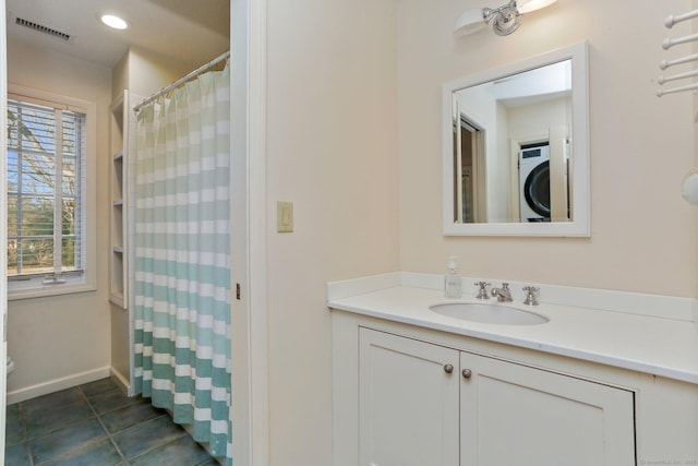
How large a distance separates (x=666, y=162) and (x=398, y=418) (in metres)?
1.24

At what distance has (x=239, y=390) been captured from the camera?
1.19 meters

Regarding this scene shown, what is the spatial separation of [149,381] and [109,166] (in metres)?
1.56

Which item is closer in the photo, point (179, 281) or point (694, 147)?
point (694, 147)

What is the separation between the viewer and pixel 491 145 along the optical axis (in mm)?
1498

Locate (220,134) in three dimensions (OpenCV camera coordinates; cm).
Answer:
(-56, -43, 151)

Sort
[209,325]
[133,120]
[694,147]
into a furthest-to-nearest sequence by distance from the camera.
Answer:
1. [133,120]
2. [209,325]
3. [694,147]

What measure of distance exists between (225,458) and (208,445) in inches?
6.4

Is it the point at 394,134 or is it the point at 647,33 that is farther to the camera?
the point at 394,134

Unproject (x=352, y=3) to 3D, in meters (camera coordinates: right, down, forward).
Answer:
(0.02, -1.02, 1.53)

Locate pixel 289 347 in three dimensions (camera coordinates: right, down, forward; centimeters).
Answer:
(-22, 42, 126)

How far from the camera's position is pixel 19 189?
2186 mm

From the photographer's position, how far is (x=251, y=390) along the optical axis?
1161 mm

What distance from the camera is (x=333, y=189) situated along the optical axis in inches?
55.9

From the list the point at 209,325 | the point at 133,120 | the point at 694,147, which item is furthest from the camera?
the point at 133,120

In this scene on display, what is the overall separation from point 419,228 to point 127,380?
85.7 inches

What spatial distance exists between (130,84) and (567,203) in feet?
8.63

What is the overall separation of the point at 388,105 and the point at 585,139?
87 cm

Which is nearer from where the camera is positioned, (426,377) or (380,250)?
(426,377)

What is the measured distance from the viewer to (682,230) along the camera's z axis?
43.4 inches

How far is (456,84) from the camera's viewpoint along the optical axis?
1.57 meters

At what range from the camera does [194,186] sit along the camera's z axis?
1.65m

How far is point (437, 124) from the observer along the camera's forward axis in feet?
5.41
